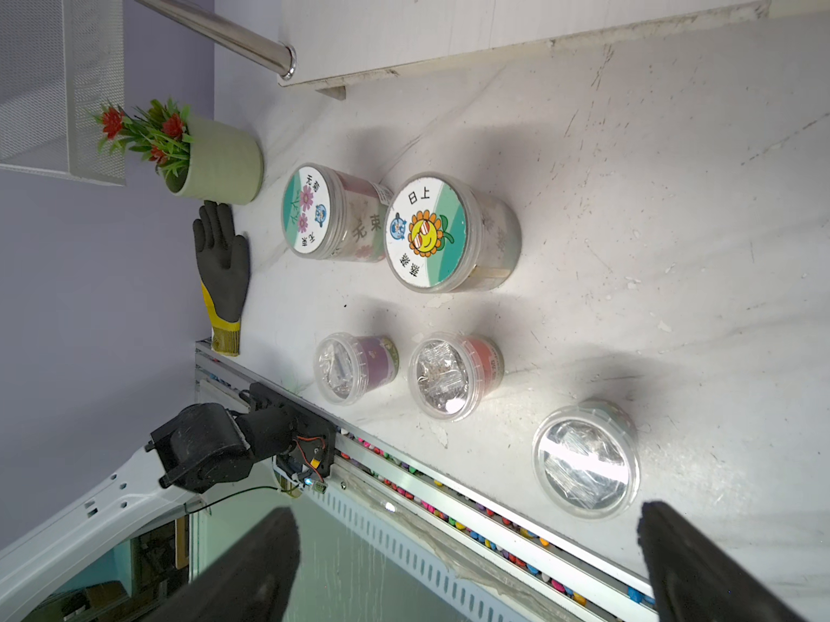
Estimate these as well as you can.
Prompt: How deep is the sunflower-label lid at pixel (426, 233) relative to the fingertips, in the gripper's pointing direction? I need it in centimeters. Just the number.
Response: 20.3

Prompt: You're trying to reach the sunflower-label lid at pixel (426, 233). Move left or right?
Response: left

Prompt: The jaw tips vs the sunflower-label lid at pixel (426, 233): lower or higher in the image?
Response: lower

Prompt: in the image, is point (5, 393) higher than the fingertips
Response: yes

